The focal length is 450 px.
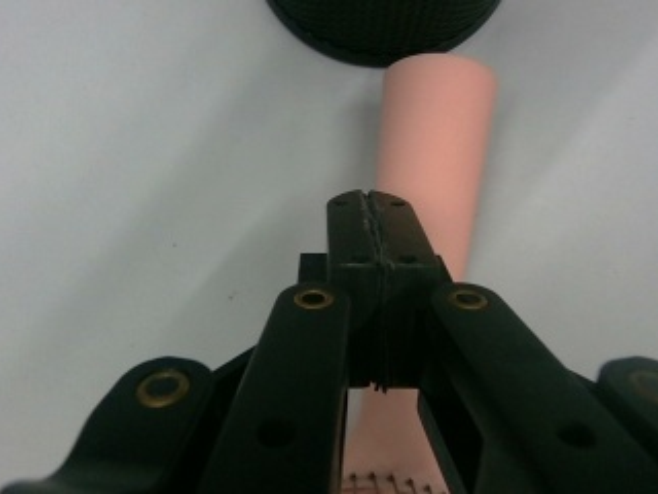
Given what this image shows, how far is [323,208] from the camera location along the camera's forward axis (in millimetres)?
138

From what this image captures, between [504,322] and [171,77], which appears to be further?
[171,77]

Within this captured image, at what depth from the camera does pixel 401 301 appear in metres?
0.080

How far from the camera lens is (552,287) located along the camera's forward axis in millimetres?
135

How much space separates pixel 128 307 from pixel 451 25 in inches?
5.09

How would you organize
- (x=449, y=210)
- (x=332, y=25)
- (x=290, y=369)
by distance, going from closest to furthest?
(x=290, y=369) < (x=449, y=210) < (x=332, y=25)

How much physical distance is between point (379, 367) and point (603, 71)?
0.122 m

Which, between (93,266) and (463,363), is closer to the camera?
(463,363)

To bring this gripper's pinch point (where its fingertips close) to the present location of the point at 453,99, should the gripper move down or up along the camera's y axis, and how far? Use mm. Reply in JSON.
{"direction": "up", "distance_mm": 35}

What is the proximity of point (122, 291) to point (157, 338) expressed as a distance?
1.8cm

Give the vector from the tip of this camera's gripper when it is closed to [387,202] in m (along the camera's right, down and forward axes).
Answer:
(0.002, -0.012, -0.009)

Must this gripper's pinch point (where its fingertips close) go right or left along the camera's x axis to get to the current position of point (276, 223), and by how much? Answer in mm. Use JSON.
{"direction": "left", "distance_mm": 28}

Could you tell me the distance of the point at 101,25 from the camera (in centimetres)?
14.1

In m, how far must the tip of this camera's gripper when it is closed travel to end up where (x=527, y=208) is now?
0.057

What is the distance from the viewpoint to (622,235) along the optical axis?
13.5cm

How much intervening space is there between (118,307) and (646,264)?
16.3 cm

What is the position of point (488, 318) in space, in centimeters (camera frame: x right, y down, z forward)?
(2.5, 1.1, 7.0)

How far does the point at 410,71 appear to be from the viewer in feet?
0.335

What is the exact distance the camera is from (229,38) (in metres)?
0.140

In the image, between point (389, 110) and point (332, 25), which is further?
point (332, 25)

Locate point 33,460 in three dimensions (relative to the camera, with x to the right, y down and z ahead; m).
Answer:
(-0.090, 0.065, 0.136)

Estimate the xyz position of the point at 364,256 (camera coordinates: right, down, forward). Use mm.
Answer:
(7, 2, 82)

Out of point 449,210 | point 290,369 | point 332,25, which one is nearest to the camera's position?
point 290,369

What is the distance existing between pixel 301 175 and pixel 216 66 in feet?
0.143

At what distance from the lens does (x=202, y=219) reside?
13.8 centimetres

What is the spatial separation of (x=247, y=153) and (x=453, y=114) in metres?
0.065

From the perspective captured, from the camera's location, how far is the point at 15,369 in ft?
0.451
